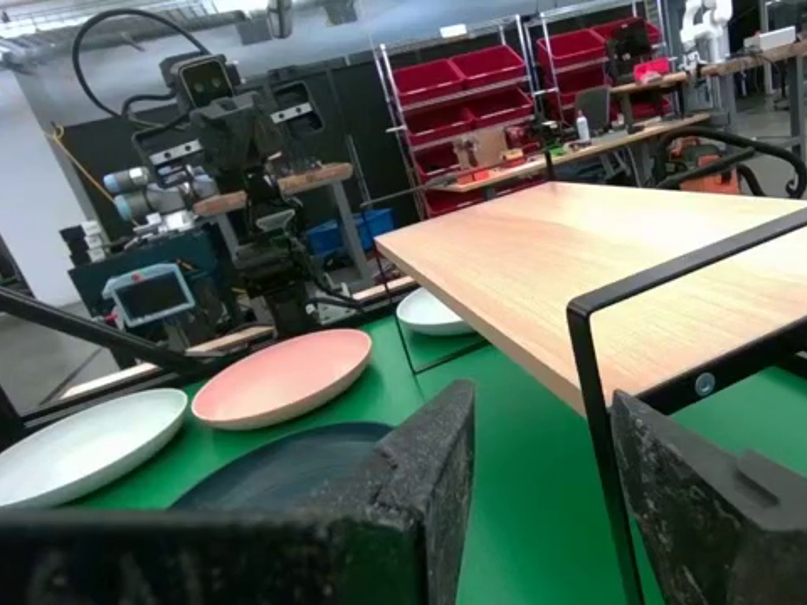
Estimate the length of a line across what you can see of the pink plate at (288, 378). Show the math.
Actual size ≈ 17.8 cm
Edges: (199, 417), (370, 344)
Size in pixels = √((370 − 199)² + (417 − 344)²) = 186 px
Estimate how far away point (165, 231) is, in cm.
228.0
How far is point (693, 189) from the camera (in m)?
2.83
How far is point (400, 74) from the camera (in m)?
3.69
